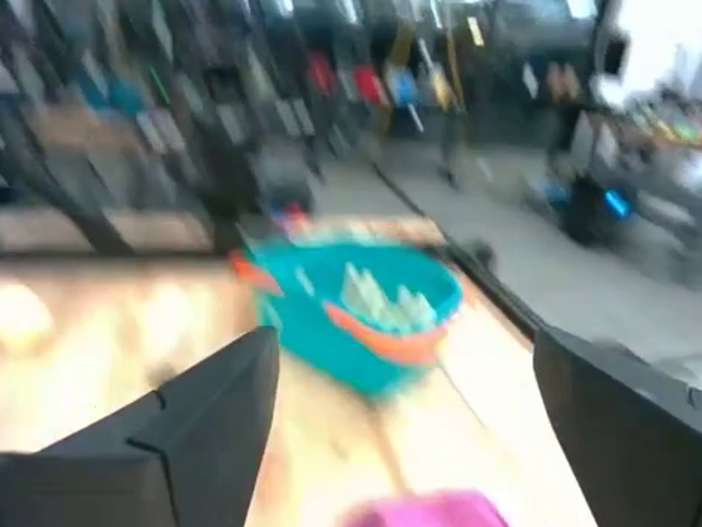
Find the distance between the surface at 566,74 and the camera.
440.4 centimetres
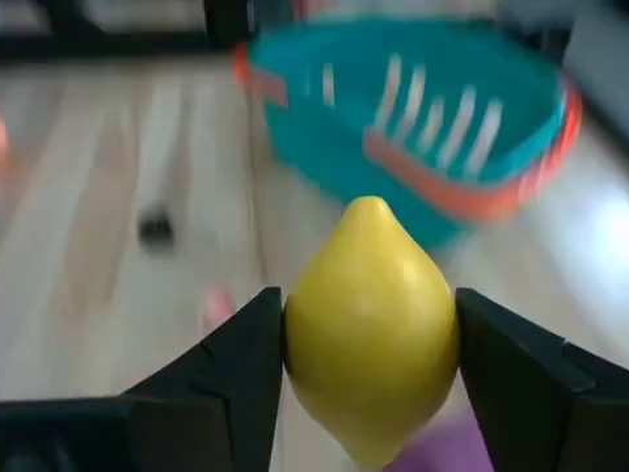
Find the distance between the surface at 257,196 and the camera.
35.9 centimetres
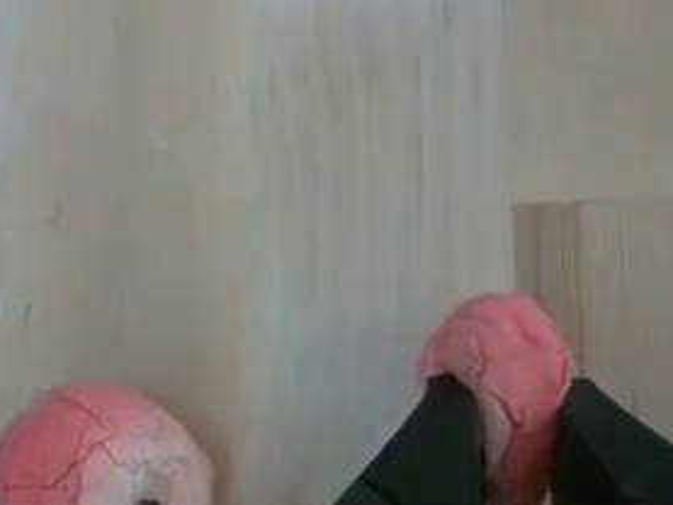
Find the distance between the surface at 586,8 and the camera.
12.9 centimetres
